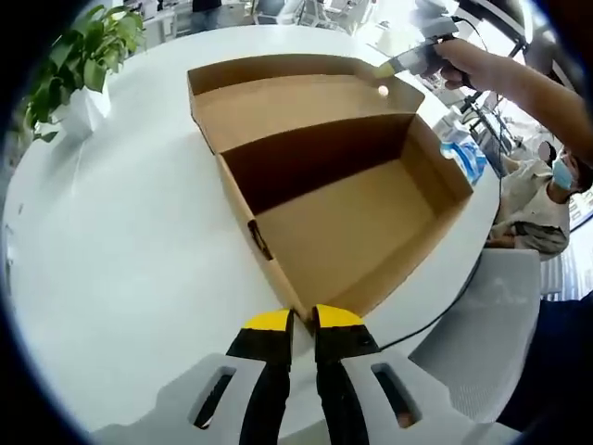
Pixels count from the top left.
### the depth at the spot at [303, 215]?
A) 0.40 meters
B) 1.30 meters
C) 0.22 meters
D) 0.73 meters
C

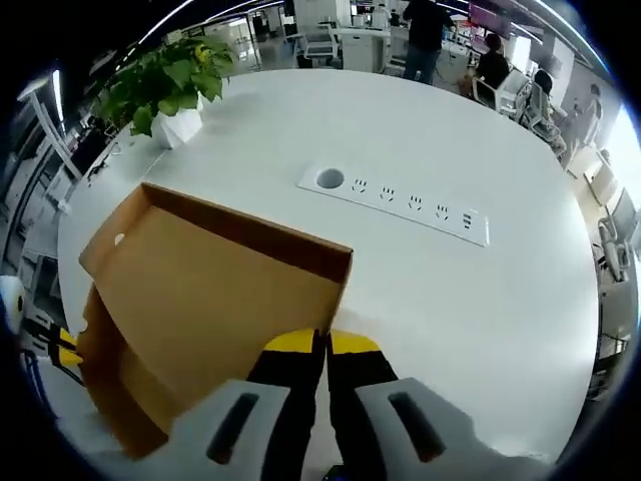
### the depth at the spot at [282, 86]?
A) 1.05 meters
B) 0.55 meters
B

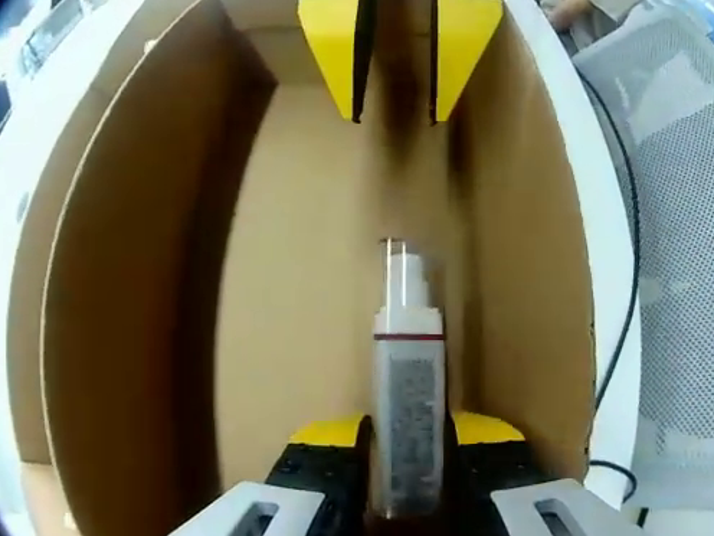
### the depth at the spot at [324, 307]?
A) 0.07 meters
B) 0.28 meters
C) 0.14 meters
C

